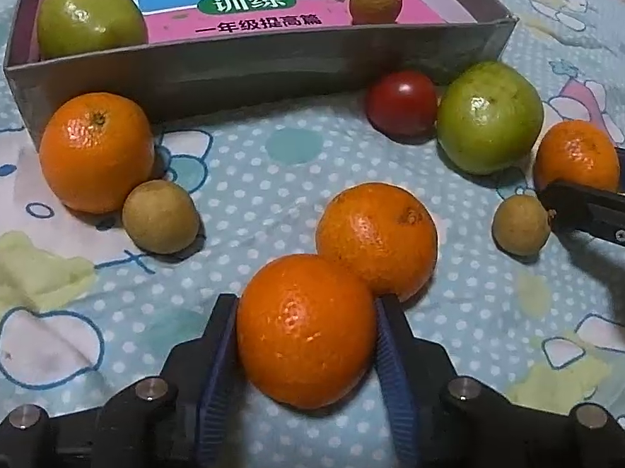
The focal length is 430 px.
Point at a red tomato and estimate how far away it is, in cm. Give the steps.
Position in the image: (403, 99)
Edge pixels: (401, 71), (401, 138)
Apparent size = 138 - 71 = 67 px
Actual size: about 2.8 cm
Depth = focal length * actual size / apparent size = 430 * 2.8 / 67 = 18.0 cm
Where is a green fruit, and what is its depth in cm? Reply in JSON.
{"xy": [489, 118], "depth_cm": 15.1}
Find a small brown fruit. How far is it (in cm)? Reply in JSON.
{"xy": [520, 224], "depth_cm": 14.0}
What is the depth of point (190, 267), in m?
0.13
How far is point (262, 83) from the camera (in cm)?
16.3
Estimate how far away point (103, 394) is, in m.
0.09
